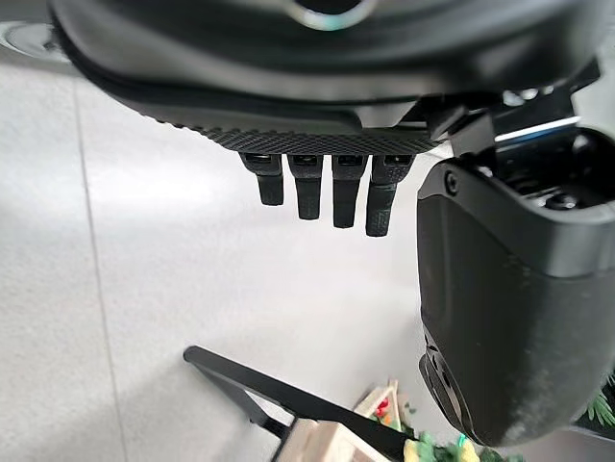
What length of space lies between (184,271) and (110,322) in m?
0.135

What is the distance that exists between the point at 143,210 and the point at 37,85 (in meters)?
0.203

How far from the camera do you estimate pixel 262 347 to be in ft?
2.346

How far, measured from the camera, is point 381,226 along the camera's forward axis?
0.166 meters

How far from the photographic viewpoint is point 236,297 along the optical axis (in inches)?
25.57

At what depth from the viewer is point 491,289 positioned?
0.190 feet

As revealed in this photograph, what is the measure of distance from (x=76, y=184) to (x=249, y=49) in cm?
51.1

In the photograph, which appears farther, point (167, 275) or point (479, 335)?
point (167, 275)

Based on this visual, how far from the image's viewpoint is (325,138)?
8.1 cm

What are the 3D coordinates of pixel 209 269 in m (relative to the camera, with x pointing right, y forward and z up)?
(-0.231, 0.590, -0.058)

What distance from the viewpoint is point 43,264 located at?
0.391m

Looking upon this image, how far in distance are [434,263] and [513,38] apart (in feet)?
0.151

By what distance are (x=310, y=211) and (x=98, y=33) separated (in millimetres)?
118

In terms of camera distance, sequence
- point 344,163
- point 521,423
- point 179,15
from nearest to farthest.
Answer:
point 179,15
point 521,423
point 344,163

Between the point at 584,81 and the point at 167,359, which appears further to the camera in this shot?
the point at 167,359

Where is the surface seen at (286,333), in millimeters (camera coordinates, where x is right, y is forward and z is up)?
(-98, 783, -248)

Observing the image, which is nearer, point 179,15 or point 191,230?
point 179,15

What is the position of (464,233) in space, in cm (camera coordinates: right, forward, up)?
(2.9, 6.1, 0.2)

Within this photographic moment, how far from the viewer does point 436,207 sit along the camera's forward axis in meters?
0.068

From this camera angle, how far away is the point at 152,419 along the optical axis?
499 millimetres

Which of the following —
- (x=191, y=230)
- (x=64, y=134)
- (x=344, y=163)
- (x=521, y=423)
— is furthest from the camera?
(x=191, y=230)

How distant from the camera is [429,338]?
8.8 centimetres

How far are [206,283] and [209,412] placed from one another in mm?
262
